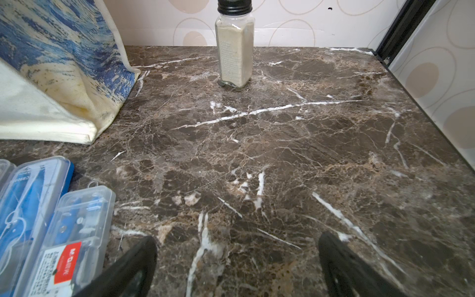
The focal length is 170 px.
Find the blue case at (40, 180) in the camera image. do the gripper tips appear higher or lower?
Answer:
Lower.
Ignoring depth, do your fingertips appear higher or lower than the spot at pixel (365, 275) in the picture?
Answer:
Higher.
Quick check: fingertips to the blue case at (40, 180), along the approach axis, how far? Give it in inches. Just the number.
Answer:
2.8
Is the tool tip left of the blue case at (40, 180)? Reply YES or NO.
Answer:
NO.
